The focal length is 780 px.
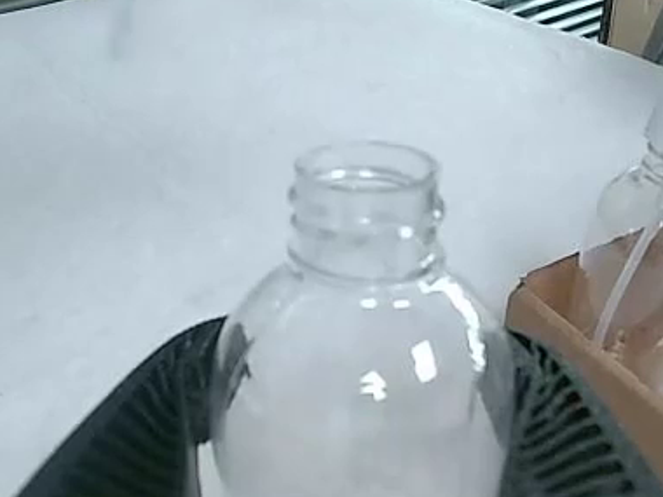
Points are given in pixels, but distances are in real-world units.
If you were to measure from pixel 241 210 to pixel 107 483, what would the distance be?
30.5 centimetres

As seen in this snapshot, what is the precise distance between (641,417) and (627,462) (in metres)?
0.13

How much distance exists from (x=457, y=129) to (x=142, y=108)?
194 millimetres

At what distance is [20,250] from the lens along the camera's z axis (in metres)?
0.37

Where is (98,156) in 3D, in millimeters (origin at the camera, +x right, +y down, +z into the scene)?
(-128, -51, 442)

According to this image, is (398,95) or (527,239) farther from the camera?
(398,95)

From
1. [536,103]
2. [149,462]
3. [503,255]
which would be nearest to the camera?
[149,462]

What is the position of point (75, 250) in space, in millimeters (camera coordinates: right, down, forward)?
(-117, 1, 370)

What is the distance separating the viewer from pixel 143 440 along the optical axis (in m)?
0.10

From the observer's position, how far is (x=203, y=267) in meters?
0.36

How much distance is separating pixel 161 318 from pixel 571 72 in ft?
1.11

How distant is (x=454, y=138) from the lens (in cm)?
44.8

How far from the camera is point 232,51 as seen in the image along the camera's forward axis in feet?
1.85

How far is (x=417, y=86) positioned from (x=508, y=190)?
13.6 cm

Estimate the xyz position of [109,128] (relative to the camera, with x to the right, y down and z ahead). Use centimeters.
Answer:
(-13.0, -7.1, 46.8)

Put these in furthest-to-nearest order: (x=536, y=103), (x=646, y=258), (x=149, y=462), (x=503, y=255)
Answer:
(x=536, y=103), (x=503, y=255), (x=646, y=258), (x=149, y=462)

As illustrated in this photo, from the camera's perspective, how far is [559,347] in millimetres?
232

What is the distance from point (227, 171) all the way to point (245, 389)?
0.32 m

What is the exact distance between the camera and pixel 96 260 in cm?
36.3

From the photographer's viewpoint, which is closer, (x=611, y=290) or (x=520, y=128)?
(x=611, y=290)

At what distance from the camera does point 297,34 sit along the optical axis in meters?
0.59

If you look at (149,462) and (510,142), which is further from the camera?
(510,142)

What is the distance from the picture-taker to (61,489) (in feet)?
0.30
